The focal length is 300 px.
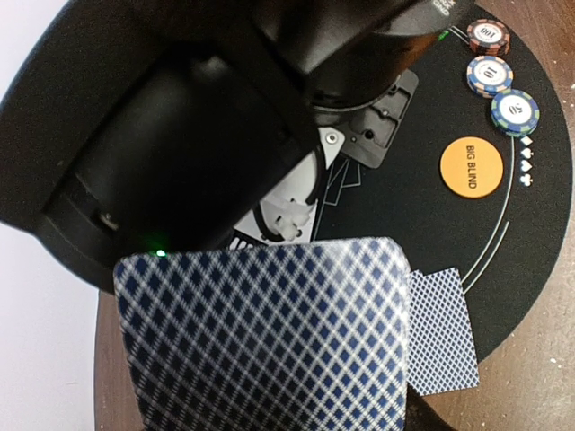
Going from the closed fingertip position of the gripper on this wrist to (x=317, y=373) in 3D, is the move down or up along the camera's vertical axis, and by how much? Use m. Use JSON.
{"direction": "up", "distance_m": 0.022}

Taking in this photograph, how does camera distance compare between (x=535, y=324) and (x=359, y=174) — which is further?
(x=359, y=174)

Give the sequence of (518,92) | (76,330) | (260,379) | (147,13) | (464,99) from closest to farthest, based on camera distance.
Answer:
(147,13) → (260,379) → (518,92) → (464,99) → (76,330)

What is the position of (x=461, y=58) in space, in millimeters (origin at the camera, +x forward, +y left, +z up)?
(216, -149, 150)

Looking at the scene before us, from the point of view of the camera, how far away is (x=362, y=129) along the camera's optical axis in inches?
6.18

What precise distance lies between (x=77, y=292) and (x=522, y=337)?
566mm

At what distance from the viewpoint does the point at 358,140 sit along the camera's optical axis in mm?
158

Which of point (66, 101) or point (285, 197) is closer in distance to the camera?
point (66, 101)

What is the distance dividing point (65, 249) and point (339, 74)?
0.08 meters

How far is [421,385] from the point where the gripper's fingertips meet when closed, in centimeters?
13.7

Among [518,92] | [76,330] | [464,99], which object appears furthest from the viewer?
[76,330]

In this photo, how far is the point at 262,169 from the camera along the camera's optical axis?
6.3 centimetres

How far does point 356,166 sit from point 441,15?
195 millimetres

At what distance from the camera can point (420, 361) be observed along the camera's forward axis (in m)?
0.18

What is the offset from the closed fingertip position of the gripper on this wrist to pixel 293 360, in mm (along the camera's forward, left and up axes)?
(-36, 2, 26)

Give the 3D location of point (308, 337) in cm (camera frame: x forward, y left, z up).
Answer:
(5.8, -0.3, -2.3)

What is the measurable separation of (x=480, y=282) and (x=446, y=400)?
8.8 centimetres

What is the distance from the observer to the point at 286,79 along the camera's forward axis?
52 mm

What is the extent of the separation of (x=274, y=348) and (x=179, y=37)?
59 millimetres

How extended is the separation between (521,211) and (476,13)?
0.21 m

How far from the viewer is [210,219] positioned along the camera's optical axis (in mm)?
63

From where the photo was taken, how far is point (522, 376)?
0.489 feet

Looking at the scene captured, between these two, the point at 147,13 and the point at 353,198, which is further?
the point at 353,198

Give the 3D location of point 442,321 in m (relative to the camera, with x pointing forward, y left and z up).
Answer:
(0.185, -0.101, -0.066)

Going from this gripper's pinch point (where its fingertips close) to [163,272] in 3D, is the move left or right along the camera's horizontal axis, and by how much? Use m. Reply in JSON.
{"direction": "left", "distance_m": 0.026}

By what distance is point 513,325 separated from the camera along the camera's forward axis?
0.526 feet

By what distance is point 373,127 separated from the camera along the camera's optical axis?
6.19 inches
